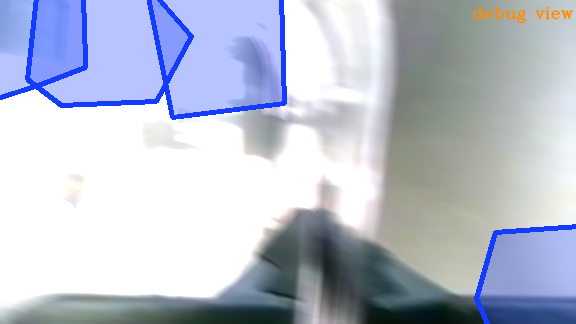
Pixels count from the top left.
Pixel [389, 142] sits 6.8 inches from the camera.
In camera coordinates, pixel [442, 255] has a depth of 7.6 inches.
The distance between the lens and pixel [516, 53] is 6.4 inches.
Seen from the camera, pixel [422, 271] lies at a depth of 7.7 inches.
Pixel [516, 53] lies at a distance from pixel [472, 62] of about 0.8 inches.
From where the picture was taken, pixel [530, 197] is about 7.3 inches away.
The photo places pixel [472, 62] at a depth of 6.4 inches.
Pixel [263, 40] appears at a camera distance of 6.1 inches.
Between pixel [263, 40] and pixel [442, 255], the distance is 5.5 inches.
